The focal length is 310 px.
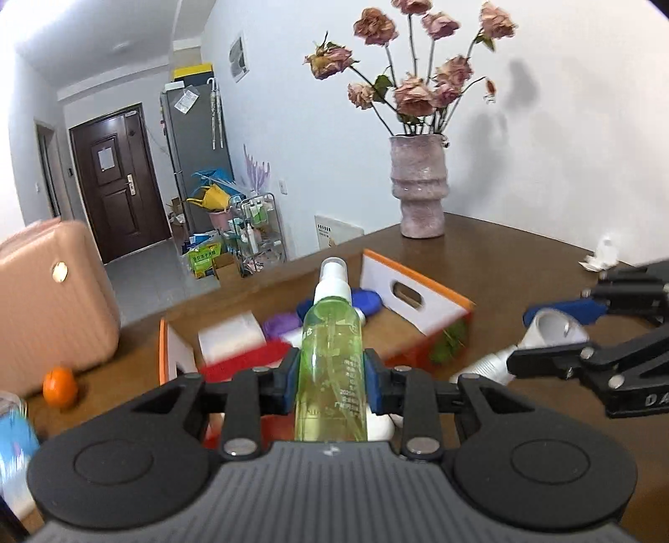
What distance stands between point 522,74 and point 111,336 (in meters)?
0.98

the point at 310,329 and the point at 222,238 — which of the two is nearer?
the point at 310,329

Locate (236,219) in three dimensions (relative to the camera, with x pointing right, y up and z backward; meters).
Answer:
(-0.713, 0.447, -2.188)

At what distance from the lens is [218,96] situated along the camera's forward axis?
2.44 m

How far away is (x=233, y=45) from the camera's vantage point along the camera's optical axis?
1764 millimetres

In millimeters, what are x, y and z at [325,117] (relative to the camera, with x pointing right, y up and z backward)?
(-36, 729, -1268)

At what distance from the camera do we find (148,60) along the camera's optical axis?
2.89 meters

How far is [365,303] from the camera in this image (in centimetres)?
45.4

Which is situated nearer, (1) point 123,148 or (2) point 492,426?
(2) point 492,426

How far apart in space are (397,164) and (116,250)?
15.015 feet

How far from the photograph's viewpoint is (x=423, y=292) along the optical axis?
0.39 m

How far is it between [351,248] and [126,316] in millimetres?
2375

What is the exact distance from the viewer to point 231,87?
2.10m

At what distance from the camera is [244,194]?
2.25 meters

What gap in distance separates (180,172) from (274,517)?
307.8 centimetres

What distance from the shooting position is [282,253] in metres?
2.24

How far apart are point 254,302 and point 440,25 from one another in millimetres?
546

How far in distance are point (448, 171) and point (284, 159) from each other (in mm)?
1192

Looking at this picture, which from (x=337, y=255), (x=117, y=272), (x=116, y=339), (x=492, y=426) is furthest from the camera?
(x=117, y=272)

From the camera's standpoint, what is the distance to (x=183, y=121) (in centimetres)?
239.2

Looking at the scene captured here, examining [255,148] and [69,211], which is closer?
[255,148]

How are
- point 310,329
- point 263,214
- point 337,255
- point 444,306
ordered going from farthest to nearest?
point 263,214, point 337,255, point 444,306, point 310,329

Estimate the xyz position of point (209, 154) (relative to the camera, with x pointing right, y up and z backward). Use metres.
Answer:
(-1.179, 1.195, -2.637)
